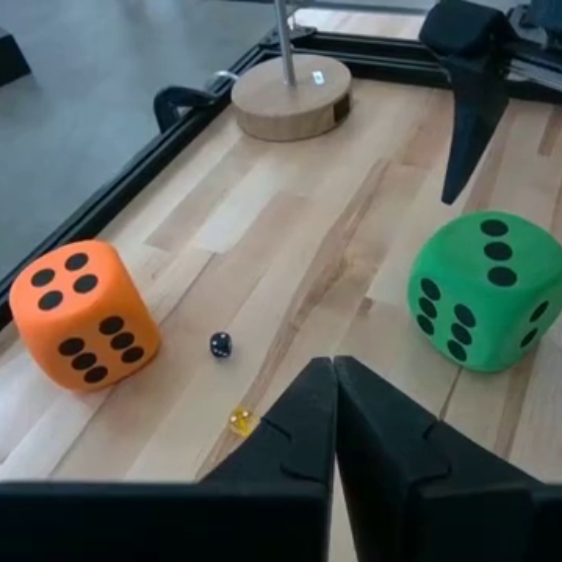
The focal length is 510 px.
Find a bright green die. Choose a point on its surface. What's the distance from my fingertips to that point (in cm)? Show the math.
Where the fingertips would meet: pixel (334, 375), depth ≈ 11.0 cm
Bright green die: pixel (490, 281), depth ≈ 30.3 cm
Ahead = object depth - fingertip depth = 30.3 - 11.0 = 19.3 cm
Right of the fingertips ≈ 11.1 cm
Down from the fingertips ≈ -2.2 cm
Straight-line distance = √(ahead² + right² + down²) = √(19.3² + 11.1² + (-2.2)²) = 22.4 cm
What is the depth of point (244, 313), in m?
0.414
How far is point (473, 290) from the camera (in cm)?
30.3
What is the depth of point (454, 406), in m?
0.338
